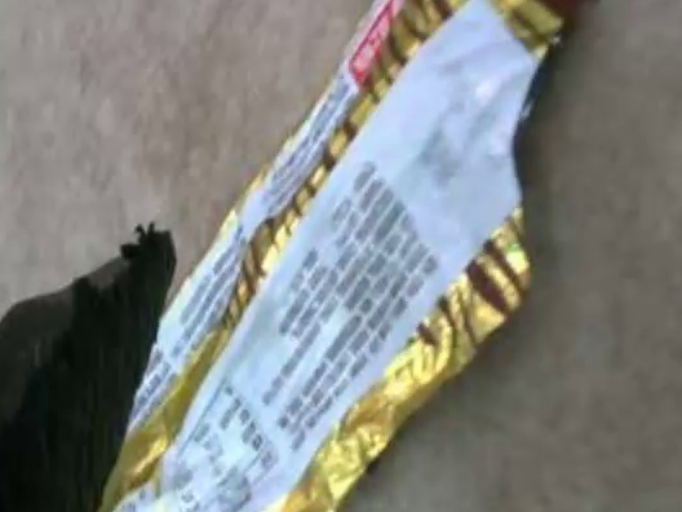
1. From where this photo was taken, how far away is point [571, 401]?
approx. 0.143 meters
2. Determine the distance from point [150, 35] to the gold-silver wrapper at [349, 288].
approx. 0.111 meters
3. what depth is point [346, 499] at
approx. 0.176 meters
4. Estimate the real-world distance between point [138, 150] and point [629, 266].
approx. 0.167 meters
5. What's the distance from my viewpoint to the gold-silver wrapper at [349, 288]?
approx. 0.165 meters
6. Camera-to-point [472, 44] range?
approx. 0.148 meters
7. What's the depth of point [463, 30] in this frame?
approx. 0.150 meters
